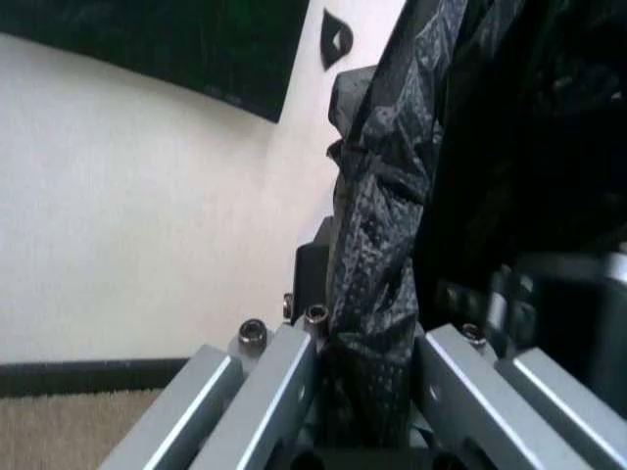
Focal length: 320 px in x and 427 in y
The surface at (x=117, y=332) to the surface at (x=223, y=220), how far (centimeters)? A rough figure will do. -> about 21 centimeters
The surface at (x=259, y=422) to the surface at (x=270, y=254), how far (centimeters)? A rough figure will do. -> about 45 centimeters
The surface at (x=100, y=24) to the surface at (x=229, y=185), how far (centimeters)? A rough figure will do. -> about 19 centimeters
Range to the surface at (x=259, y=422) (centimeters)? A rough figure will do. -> about 6 centimeters
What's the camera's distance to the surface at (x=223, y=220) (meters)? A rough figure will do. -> about 0.45 meters
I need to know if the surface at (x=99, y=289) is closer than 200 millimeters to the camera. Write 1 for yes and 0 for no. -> 0
